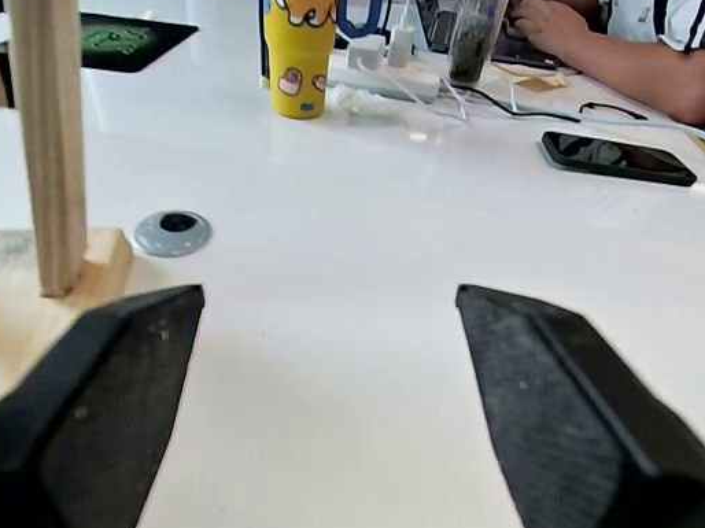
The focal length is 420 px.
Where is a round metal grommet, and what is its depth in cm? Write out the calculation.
Location: (169, 235)
Edge pixels: (135, 234), (210, 234)
Size in pixels = 210 - 135 = 75 px
Actual size ≈ 5.8 cm
Distance = focal length * actual size / size in pixels = 420 * 5.8 / 75 = 32.5 cm
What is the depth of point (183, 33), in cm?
76.9
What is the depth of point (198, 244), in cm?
32.8
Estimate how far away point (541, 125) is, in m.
0.576
